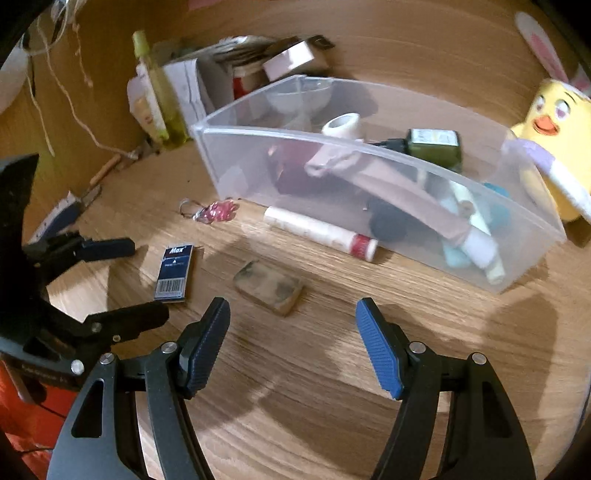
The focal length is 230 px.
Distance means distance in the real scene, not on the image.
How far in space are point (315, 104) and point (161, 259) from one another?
240mm

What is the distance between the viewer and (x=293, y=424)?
91 mm

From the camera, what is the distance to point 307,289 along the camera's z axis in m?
0.14

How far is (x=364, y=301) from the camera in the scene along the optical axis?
10.5 centimetres

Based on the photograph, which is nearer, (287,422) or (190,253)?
(287,422)

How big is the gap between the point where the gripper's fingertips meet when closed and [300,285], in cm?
1.4

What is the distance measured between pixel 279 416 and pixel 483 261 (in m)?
0.15

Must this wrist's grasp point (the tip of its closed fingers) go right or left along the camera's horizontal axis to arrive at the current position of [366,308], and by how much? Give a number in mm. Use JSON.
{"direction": "right", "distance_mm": 35}

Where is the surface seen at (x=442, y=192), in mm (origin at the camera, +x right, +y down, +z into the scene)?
(74, -26, 92)

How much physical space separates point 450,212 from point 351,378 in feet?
0.33

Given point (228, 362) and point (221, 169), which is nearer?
point (228, 362)

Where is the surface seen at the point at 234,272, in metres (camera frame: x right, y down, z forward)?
(-0.040, 0.019, 0.155)

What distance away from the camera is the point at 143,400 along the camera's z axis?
99 millimetres

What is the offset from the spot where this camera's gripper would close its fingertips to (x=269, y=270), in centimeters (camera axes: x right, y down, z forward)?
(-1.5, -2.1, 1.1)

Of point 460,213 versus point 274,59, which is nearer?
point 460,213

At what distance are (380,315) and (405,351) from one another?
25 mm

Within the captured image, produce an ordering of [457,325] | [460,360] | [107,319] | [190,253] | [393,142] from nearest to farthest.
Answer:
[460,360]
[107,319]
[457,325]
[190,253]
[393,142]

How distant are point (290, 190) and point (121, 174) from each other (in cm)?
34.4

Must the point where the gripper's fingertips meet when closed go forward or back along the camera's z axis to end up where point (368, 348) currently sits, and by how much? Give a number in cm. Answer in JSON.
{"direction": "back", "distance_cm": 3.7}

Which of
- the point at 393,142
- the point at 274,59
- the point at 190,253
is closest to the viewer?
the point at 190,253

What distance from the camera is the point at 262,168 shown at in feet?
0.50

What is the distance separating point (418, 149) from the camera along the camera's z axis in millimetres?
167

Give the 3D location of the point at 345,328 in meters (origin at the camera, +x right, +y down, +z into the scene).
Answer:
(0.031, 0.047, 0.122)

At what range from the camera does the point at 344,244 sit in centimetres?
14.4

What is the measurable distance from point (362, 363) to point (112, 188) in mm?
405

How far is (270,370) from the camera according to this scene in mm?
112

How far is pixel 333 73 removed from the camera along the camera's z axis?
0.926 ft
